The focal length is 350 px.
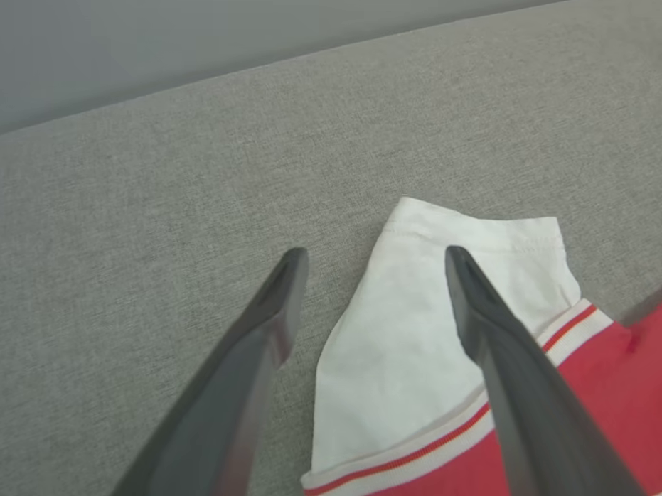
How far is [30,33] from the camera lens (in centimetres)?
35.2

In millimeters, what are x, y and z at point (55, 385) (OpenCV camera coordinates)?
(-122, 61, 162)

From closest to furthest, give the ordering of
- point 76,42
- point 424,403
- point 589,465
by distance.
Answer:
1. point 589,465
2. point 424,403
3. point 76,42

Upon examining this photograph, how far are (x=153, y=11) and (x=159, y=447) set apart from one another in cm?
44.5

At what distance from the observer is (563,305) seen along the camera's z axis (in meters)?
0.17

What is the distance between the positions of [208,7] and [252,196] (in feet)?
1.03

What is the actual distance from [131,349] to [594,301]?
23.4cm

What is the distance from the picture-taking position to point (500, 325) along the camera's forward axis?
7.3cm

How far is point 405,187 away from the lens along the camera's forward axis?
0.19 m

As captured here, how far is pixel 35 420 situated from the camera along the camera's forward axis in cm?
15.8

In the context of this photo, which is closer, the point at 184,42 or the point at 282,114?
the point at 282,114

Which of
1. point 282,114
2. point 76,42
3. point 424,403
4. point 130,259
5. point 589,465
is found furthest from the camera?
point 76,42

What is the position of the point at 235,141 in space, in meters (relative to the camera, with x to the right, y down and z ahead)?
(-0.055, -0.063, 0.205)

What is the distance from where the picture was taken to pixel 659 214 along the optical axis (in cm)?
19.1

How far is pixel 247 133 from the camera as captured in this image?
0.679 feet

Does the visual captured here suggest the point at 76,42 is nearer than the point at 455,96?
No

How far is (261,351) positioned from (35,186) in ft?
0.65

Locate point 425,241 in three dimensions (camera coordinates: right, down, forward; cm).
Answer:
(4.8, -0.3, 17.3)

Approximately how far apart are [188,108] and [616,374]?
283mm

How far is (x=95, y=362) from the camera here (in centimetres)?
16.4

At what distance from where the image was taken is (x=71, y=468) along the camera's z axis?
15.2 cm

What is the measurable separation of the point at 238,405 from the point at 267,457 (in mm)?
107

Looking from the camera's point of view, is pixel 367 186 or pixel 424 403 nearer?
pixel 424 403
